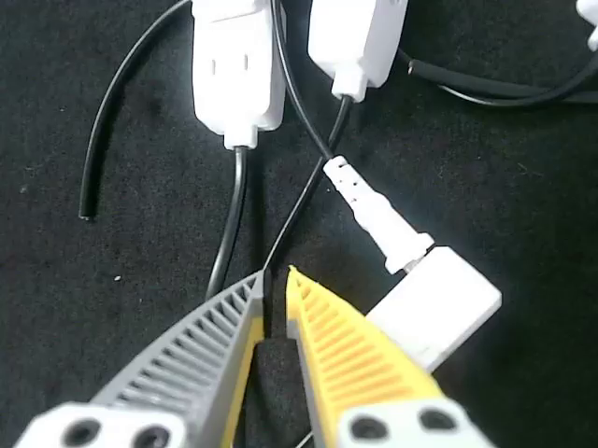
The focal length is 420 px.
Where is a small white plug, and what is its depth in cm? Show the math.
Pixel: (402, 245)
Opposite edges: (335, 186), (417, 261)
Size in pixels = sqrt((417 - 335)^2 + (261 - 186)^2) = 111 px
Physical size ≈ 3.4 cm
Depth = focal length * physical size / size in pixels = 420 * 3.4 / 111 = 12.9 cm
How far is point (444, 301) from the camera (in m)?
0.111
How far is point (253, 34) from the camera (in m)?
0.144
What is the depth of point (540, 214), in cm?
13.2
